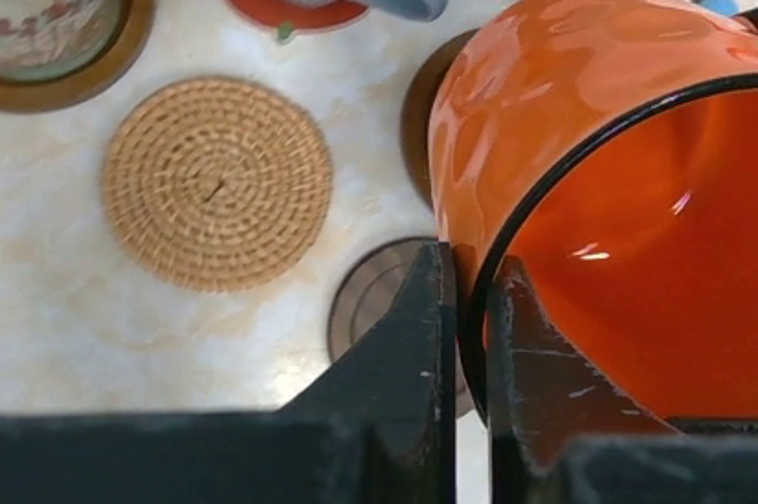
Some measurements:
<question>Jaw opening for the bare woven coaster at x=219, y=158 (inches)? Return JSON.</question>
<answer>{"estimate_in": 3.9}</answer>
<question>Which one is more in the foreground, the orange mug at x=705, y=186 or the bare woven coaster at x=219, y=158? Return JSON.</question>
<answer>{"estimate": "orange mug"}</answer>
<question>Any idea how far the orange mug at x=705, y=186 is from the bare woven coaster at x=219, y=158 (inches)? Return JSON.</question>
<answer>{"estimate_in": 9.3}</answer>
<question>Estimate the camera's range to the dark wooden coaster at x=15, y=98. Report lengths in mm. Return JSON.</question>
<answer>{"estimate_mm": 335}</answer>
